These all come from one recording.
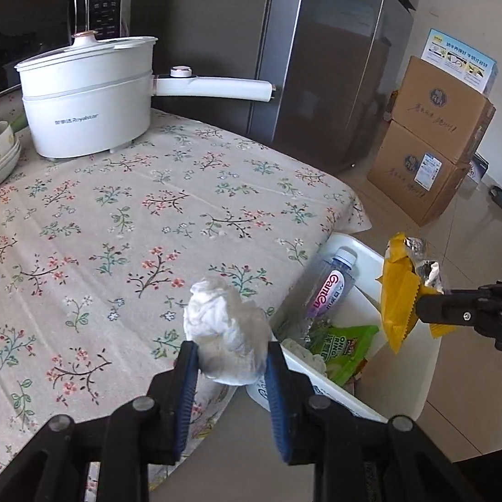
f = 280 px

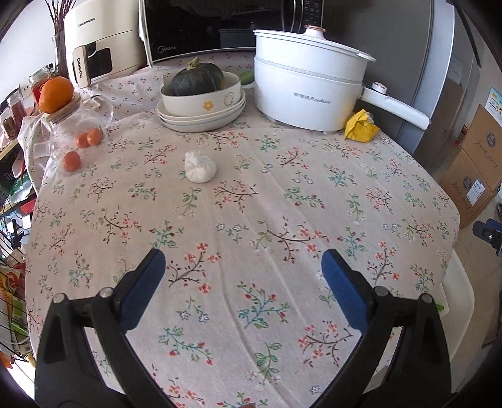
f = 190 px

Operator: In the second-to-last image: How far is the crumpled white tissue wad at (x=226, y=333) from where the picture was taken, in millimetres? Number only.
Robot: 107
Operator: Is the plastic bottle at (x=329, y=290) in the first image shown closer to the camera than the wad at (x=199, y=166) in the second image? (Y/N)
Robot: N
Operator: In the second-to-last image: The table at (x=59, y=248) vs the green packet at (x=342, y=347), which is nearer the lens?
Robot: table
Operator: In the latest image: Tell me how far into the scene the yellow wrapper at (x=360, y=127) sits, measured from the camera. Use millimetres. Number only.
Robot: 302
